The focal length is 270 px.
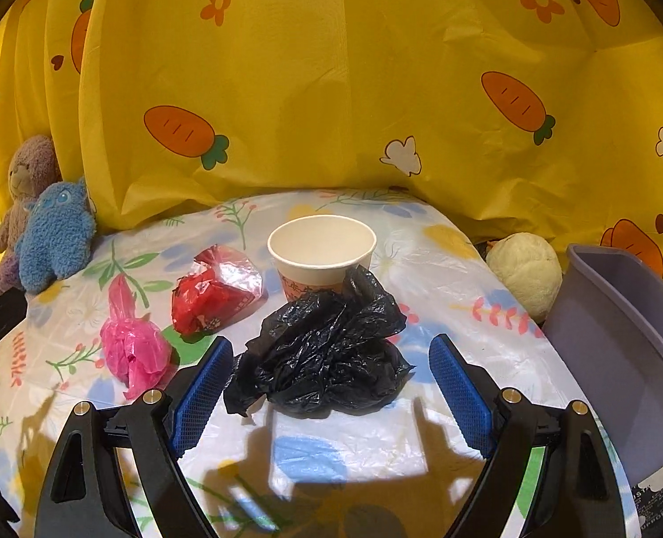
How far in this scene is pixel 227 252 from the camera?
0.255m

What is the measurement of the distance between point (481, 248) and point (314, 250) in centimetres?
37.4

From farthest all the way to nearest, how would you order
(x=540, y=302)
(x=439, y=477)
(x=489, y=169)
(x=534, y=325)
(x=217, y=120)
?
(x=489, y=169) → (x=217, y=120) → (x=540, y=302) → (x=534, y=325) → (x=439, y=477)

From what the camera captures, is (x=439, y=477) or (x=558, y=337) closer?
(x=439, y=477)

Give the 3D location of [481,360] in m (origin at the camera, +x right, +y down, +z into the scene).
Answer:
(0.114, 0.070, 0.178)

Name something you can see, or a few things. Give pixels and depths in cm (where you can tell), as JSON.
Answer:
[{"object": "paper cup", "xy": [321, 256], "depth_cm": 19.8}, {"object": "grey bin", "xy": [620, 334]}, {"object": "pink bag", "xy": [132, 347], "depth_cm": 14.5}, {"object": "cream plush ball", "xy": [525, 271], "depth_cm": 30.0}, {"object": "crumpled black bag", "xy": [327, 352], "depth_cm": 13.9}, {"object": "red wrapper", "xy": [216, 289], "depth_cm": 20.9}]

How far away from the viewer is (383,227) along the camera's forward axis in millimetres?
317

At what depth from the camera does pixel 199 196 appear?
419 mm

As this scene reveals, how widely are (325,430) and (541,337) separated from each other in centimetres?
19.6

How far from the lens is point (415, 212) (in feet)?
1.152

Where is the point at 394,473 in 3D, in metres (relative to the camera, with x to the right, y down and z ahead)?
(0.036, 0.117, 0.121)

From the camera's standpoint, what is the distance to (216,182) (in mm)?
416

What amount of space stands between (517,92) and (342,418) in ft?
1.657

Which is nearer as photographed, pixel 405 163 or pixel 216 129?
pixel 405 163

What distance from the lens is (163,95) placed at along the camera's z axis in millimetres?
310

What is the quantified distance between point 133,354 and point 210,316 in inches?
2.89

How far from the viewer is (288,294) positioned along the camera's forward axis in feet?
0.611

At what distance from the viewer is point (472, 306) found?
0.224 metres
